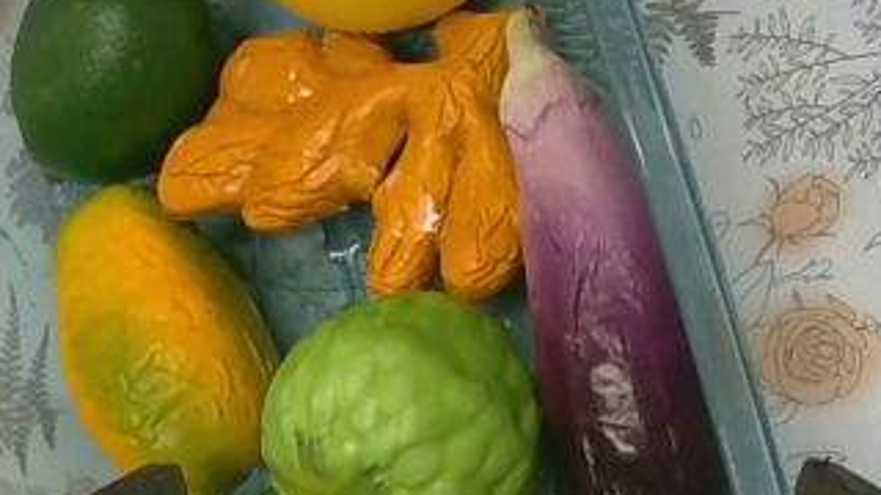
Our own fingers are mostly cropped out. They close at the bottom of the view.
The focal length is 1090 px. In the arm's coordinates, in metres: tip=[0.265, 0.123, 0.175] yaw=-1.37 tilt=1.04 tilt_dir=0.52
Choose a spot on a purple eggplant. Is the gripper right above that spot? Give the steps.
Purple eggplant: pixel (623, 411)
Going straight down, the gripper lands at: (746, 468)
Offset right in the picture ≈ -0.026 m
Offset up in the picture ≈ 0.013 m
Picture right, in the arm's axes = (cos(yaw), sin(yaw)) = (cos(-1.37), sin(-1.37)) = (0.199, -0.980)
Picture up, in the arm's axes = (-sin(yaw), cos(yaw)) = (0.980, 0.199)
Move = offset right × picture right + offset up × picture up = -0.026 × (0.199, -0.980) + 0.013 × (0.980, 0.199) = (0.008, 0.028) m
New position = tip + move = (0.265, 0.123) + (0.008, 0.028) = (0.273, 0.151) m
Length of the move = √(0.008² + 0.028²) = 0.029 m
Lined up (within 0.02 m)? 0.029 ≥ 0.02, so no
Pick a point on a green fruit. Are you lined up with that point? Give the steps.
Green fruit: pixel (403, 416)
Going straight down, the gripper lands at: (746, 468)
Offset right in the picture ≈ -0.068 m
Offset up in the picture ≈ 0.012 m
Picture right, in the arm's axes = (cos(yaw), sin(yaw)) = (cos(-1.37), sin(-1.37)) = (0.199, -0.980)
Picture up, in the arm's axes = (-sin(yaw), cos(yaw)) = (0.980, 0.199)
Move = offset right × picture right + offset up × picture up = -0.068 × (0.199, -0.980) + 0.012 × (0.980, 0.199) = (-0.002, 0.069) m
New position = tip + move = (0.265, 0.123) + (-0.002, 0.069) = (0.263, 0.192) m
Length of the move = √((-0.002)² + 0.069²) = 0.069 m
Lined up (within 0.02 m)? 0.069 ≥ 0.02, so no
